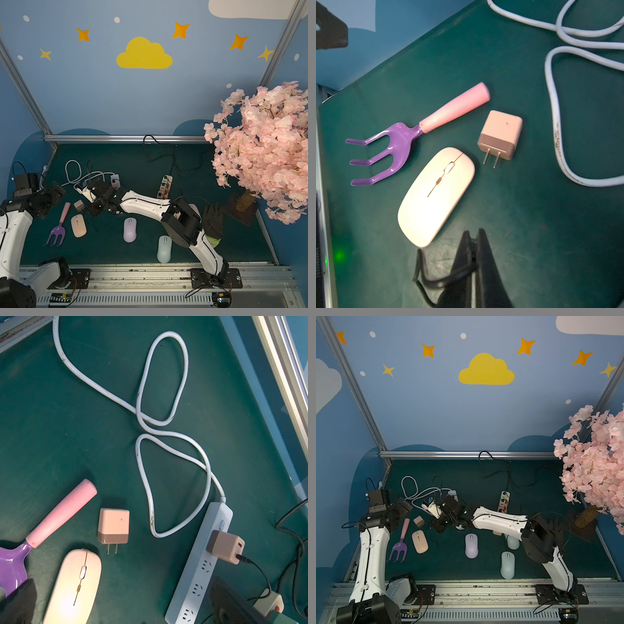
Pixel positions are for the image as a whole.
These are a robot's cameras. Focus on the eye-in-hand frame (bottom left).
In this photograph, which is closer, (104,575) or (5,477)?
(5,477)

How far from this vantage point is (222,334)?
0.41m

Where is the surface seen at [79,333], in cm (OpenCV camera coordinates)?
(-10.6, -17.9, 24.1)

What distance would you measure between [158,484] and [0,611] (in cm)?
25.8

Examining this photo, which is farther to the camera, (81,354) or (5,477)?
(81,354)

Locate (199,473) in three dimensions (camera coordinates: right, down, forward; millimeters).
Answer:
(83, 9, 357)

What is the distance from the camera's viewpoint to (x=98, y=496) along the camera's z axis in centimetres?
24.0

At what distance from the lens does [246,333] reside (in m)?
0.41

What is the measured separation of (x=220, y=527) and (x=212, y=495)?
0.06m

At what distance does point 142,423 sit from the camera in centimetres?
27.8

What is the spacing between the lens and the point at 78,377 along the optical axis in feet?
0.77

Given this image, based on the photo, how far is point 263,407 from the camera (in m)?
0.48

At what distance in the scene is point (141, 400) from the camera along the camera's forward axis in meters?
0.29

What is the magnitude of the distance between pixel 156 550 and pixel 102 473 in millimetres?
153

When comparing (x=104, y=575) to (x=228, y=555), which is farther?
(x=228, y=555)

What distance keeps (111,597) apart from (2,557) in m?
0.16

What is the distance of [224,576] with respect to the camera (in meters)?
0.39
